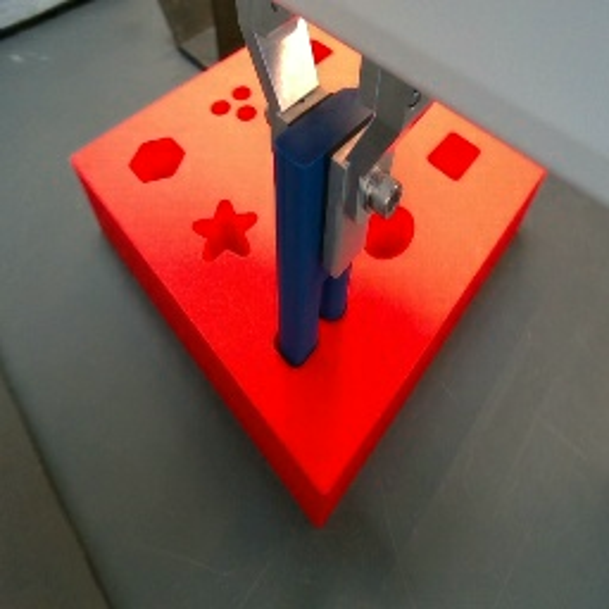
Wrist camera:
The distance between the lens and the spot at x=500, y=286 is 261 mm.
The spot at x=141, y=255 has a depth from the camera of 208 mm.
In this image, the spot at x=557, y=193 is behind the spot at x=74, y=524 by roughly 114 mm.
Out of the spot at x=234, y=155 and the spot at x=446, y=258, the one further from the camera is the spot at x=234, y=155.
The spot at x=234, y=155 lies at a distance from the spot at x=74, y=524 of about 184 mm.
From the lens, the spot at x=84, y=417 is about 216 mm away.
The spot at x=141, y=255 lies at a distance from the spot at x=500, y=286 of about 237 mm.
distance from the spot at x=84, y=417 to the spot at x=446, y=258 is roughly 219 mm
